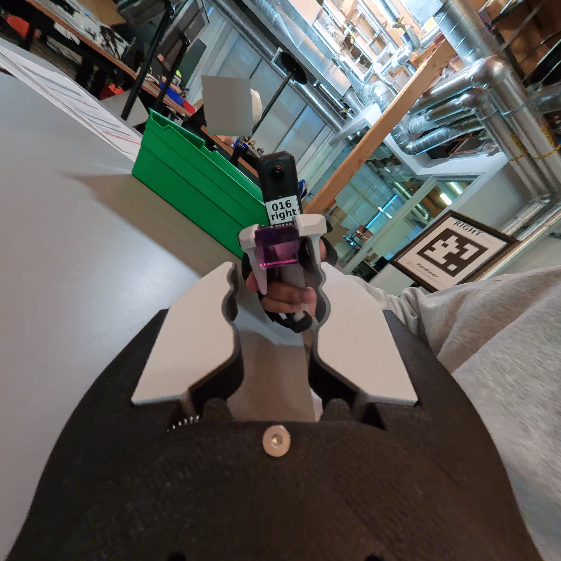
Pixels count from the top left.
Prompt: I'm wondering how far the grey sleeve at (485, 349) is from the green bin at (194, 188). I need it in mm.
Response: 449 mm.

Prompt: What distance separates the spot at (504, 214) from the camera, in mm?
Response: 2708 mm.

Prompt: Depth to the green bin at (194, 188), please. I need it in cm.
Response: 38.0 cm.

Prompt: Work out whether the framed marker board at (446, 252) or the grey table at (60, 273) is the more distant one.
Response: The framed marker board.

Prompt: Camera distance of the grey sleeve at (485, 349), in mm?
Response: 266 mm.

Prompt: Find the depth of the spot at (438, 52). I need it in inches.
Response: 91.1 in.

